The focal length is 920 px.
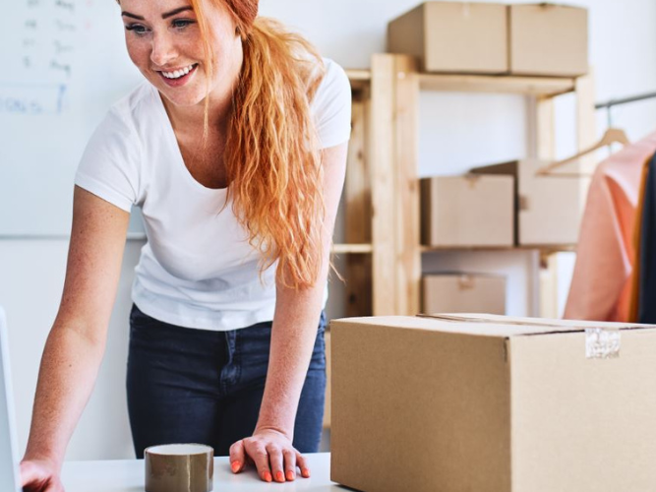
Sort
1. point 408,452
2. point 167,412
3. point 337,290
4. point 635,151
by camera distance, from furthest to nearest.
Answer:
point 337,290 > point 635,151 > point 167,412 > point 408,452

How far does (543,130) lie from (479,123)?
0.21m

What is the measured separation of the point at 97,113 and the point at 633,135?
1776 millimetres

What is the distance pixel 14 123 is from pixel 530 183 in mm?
1475

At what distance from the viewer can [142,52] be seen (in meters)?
1.15

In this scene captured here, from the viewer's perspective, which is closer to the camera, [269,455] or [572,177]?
[269,455]

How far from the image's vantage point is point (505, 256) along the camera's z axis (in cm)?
301

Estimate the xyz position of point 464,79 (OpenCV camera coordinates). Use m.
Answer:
(0.39, -0.48, 2.66)

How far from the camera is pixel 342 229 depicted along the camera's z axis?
2840 mm

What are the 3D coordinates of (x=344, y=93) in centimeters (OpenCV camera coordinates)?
(2, -22, 135)

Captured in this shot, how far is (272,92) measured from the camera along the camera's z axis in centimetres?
127

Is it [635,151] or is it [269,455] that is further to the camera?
[635,151]

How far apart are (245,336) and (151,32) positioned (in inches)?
20.1

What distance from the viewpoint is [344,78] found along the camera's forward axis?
1369 millimetres

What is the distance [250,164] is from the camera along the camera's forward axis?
4.14 ft

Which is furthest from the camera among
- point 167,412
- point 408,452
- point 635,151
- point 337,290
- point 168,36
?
point 337,290

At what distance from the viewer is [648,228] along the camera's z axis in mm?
2073

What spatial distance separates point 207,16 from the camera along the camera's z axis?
3.79 ft

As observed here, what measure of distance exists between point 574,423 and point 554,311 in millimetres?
2168

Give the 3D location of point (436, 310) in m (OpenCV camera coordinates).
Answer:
(0.30, 0.18, 2.60)

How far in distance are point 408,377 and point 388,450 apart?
9 centimetres

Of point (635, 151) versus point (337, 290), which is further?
point (337, 290)

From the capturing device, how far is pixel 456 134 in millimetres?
2981
